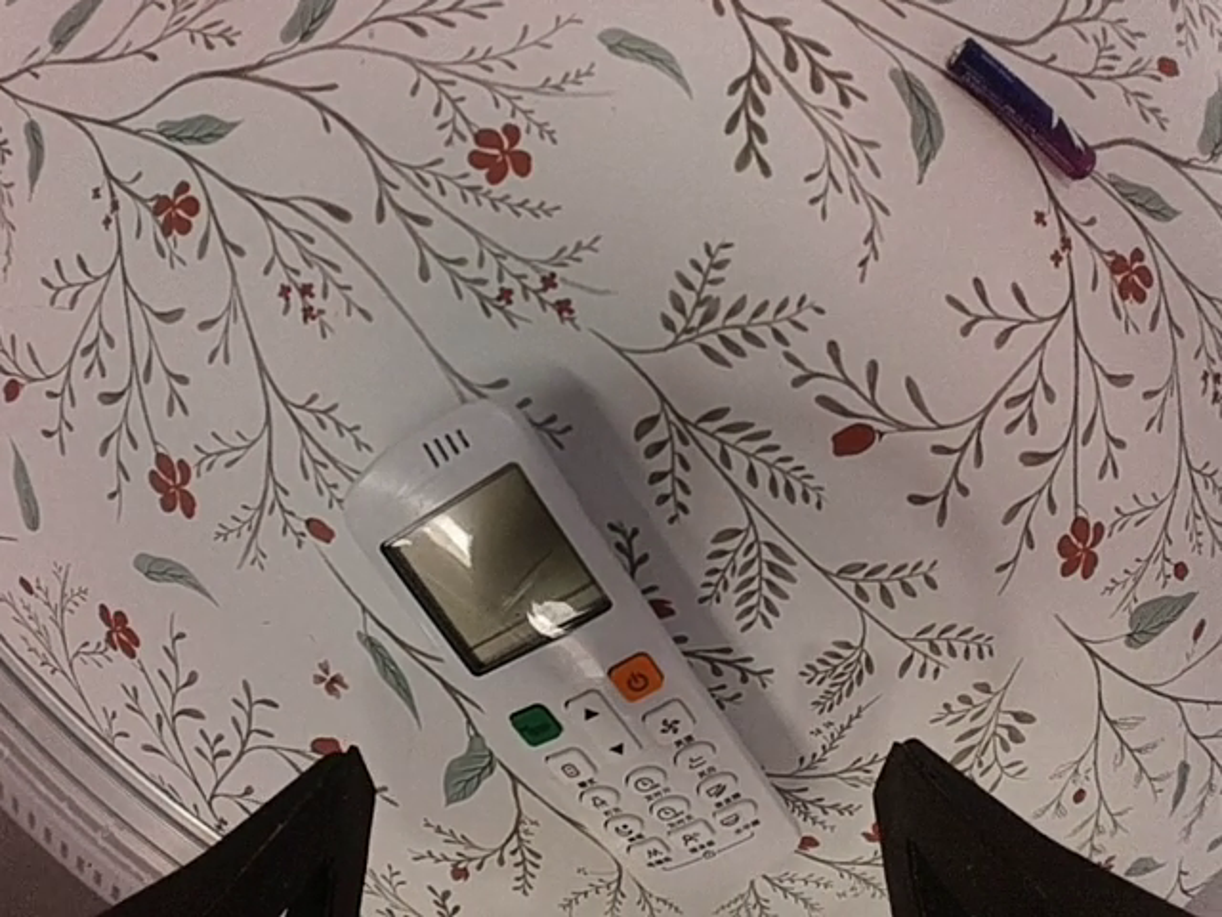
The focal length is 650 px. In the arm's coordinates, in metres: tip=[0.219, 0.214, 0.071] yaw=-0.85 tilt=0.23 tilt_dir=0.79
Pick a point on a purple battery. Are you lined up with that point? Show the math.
Purple battery: pixel (978, 71)
Where the gripper would land: (623, 668)
Gap right in the image ≈ 0.086 m
Gap up in the image ≈ 0.131 m
Image right, in the arm's axes = (cos(yaw), sin(yaw)) = (cos(-0.85), sin(-0.85)) = (0.660, -0.751)
Image up, in the arm's axes = (-sin(yaw), cos(yaw)) = (0.751, 0.660)
Move = gap right × image right + gap up × image up = 0.086 × (0.660, -0.751) + 0.131 × (0.751, 0.660) = (0.155, 0.022) m
New position = tip + move = (0.219, 0.214) + (0.155, 0.022) = (0.374, 0.236) m
Distance to move = √(0.155² + 0.022²) = 0.157 m
Lined up (within 0.02 m)? 0.157 ≥ 0.02, so no
